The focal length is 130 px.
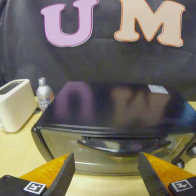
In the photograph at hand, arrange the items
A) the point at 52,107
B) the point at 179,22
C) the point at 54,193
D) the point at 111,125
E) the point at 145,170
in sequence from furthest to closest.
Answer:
the point at 179,22
the point at 52,107
the point at 111,125
the point at 145,170
the point at 54,193

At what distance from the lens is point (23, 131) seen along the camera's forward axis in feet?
1.38

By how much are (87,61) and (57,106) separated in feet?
1.42

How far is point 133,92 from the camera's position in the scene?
30.6 centimetres

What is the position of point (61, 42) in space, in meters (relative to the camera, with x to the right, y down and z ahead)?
(-0.184, -0.316, 0.571)

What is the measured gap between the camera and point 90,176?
27.1 centimetres

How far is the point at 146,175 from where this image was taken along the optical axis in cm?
9.6

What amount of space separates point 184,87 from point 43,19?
86.9 centimetres

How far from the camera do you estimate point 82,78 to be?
660 mm

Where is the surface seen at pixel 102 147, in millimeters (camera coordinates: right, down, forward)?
(5, 77, 161)

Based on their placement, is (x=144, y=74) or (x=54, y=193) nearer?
(x=54, y=193)

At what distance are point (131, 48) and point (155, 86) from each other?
301 millimetres

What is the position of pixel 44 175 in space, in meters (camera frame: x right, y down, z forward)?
(-0.047, 0.074, 0.082)

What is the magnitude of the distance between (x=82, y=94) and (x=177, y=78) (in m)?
0.55

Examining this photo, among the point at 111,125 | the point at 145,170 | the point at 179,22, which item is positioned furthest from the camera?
the point at 179,22

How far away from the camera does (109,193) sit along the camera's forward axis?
22.1cm

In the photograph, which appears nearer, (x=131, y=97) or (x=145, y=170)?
(x=145, y=170)

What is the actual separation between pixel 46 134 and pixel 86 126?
6.5cm

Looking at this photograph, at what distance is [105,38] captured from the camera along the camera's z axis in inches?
21.20

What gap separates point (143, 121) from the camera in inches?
7.77

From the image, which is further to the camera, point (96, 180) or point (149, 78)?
point (149, 78)

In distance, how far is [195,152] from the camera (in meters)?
0.17

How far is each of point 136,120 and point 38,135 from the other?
0.528 ft
